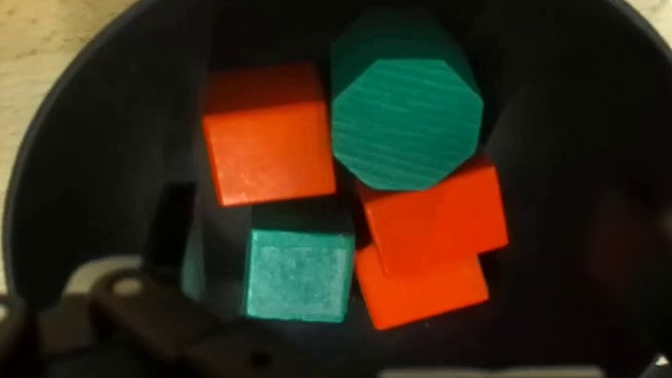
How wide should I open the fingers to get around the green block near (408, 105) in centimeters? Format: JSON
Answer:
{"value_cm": 3.5}
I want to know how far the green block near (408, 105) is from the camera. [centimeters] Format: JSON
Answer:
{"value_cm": 17.0}
